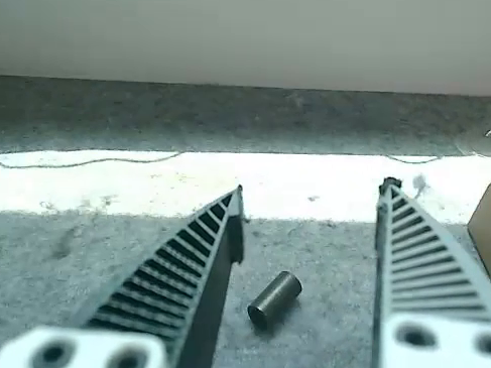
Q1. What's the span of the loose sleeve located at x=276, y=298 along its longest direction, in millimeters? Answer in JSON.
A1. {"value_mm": 37}

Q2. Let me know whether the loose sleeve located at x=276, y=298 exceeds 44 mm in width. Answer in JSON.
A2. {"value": false}

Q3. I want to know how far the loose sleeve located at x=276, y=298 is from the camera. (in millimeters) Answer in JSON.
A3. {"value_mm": 275}

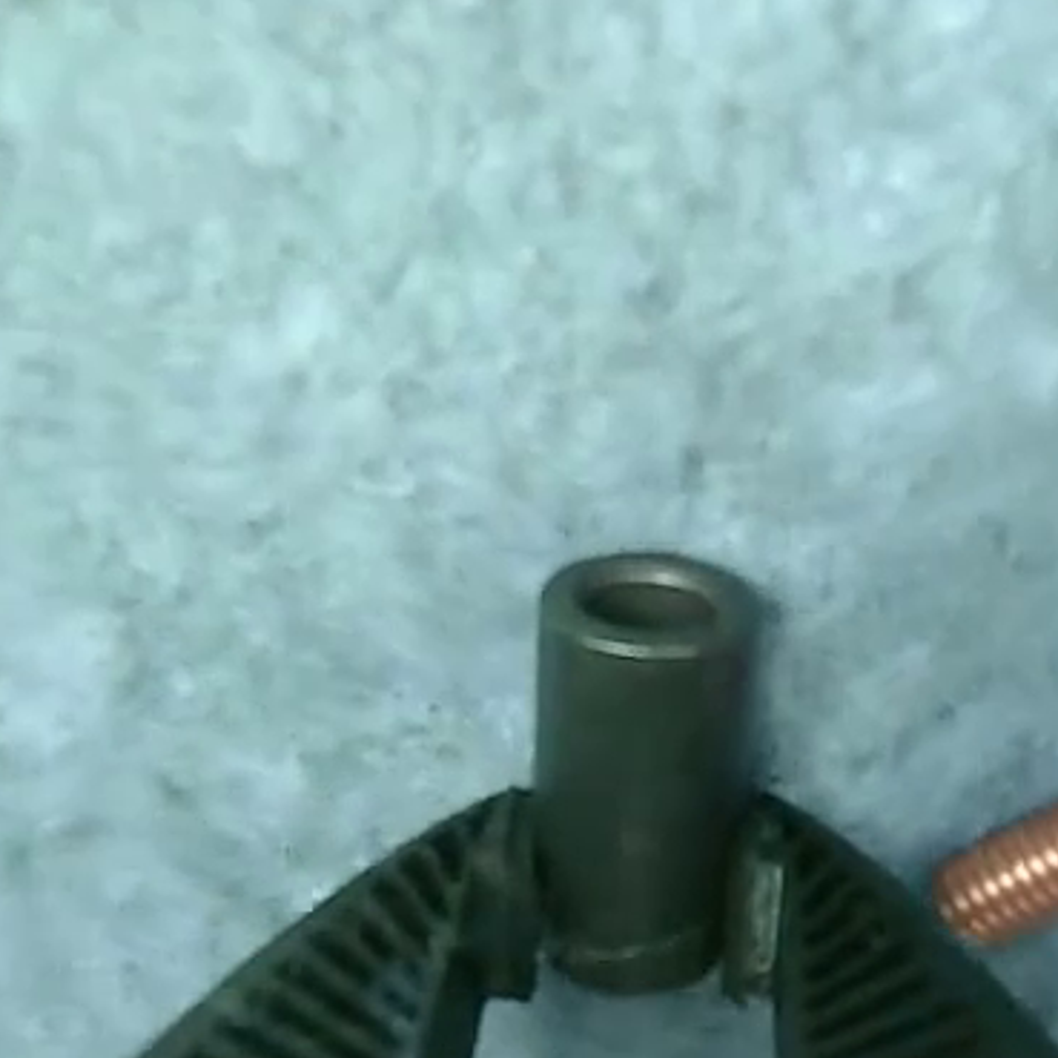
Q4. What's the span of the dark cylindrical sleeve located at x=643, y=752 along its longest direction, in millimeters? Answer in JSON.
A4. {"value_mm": 37}

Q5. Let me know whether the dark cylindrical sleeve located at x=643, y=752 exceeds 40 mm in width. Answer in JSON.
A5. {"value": false}

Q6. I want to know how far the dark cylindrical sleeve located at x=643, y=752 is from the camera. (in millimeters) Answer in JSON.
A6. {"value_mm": 98}

